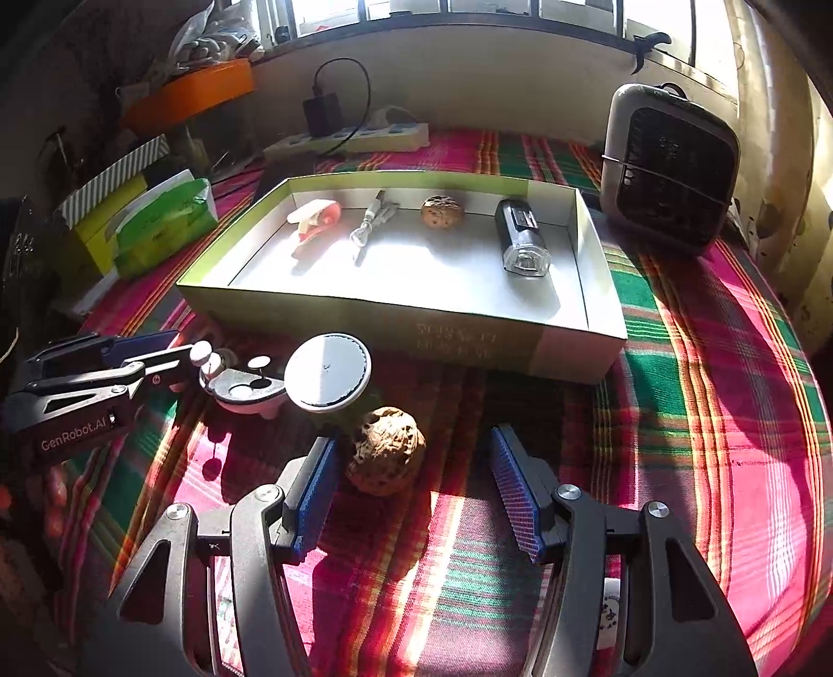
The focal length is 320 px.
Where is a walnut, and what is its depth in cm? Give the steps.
Location: (443, 211)
Opposite edges: (420, 212), (463, 212)
Size in the image = 463 - 420 = 43 px
Physical size ≈ 2.9 cm
Distance = focal length * physical size / size in the image = 320 * 2.9 / 43 = 21.6 cm
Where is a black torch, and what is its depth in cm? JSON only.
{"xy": [521, 240], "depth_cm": 17.4}
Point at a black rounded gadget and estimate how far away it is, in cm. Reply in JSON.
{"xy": [250, 388], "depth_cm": 12.4}
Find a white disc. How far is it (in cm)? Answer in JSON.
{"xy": [328, 373], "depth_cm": 11.5}
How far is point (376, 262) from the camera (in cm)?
20.3
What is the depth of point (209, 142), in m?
0.395
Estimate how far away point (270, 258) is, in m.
0.221
